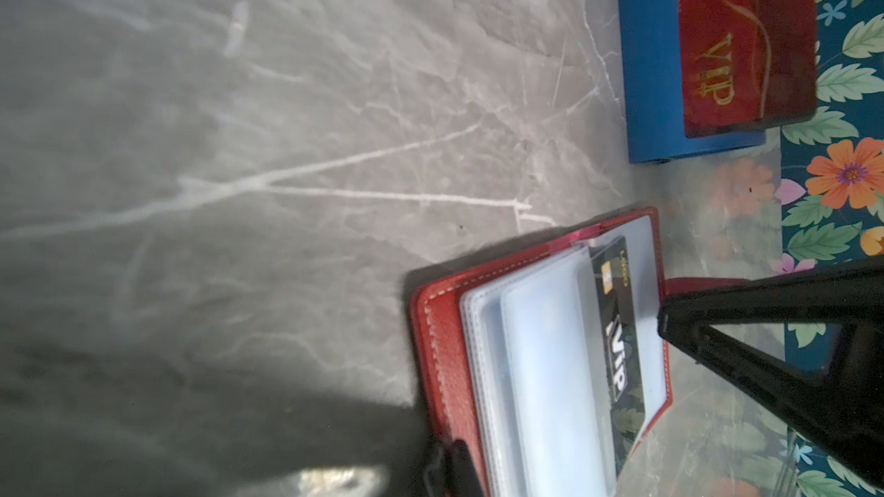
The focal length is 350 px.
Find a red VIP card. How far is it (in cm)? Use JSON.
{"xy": [748, 20], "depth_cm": 15.6}
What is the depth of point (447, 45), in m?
0.096
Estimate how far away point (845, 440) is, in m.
0.119
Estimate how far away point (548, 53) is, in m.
0.126
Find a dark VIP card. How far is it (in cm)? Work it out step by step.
Pixel: (610, 262)
Endpoints: (609, 245), (632, 447)
Span in pixels = √((632 − 609)² + (447 − 245)²) = 203 px
Real span ≈ 8.1 cm
Depth = focal length × real span ÷ span in pixels = 350 × 8.1 ÷ 203 = 14.0 cm
